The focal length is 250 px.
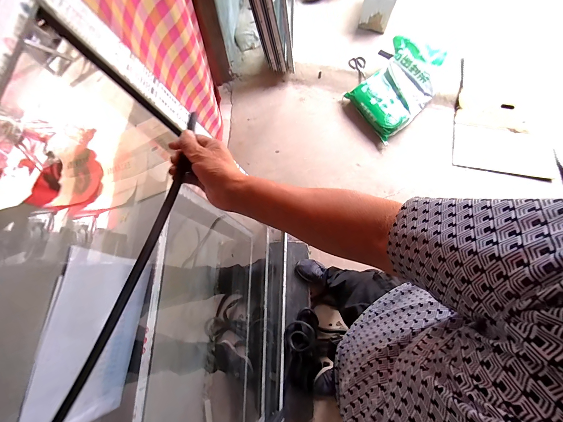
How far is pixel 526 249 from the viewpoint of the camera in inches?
6.32

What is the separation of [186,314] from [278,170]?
99.2 cm

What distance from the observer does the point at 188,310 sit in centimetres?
144.0

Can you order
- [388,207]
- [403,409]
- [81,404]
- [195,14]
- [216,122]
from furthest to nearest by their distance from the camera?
[216,122] > [195,14] > [81,404] > [388,207] > [403,409]

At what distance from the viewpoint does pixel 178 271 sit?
1079 millimetres

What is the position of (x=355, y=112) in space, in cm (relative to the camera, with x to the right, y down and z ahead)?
(47.3, -63.2, 160.5)

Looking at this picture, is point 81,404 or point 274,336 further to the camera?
point 274,336

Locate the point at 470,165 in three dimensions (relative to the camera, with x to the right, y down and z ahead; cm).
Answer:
(120.6, -29.1, 160.6)

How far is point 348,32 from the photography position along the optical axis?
5.869 feet

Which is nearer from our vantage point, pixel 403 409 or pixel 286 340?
pixel 403 409

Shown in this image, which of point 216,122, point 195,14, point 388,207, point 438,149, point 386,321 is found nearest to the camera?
point 388,207

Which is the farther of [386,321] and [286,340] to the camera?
[286,340]

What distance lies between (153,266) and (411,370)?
0.57 m

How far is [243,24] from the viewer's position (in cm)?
171.5

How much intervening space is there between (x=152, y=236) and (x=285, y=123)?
1.40m

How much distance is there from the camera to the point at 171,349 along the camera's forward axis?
1088 millimetres

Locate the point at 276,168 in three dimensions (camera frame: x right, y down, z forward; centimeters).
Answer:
(-2.9, -26.1, 154.3)

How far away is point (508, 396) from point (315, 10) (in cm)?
245.9

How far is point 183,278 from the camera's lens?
1.09 m

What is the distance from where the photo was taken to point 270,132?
1575 millimetres

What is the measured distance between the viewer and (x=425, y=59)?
143.8 centimetres

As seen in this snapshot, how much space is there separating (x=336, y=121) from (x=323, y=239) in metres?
1.45

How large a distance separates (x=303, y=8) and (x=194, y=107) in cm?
147.3
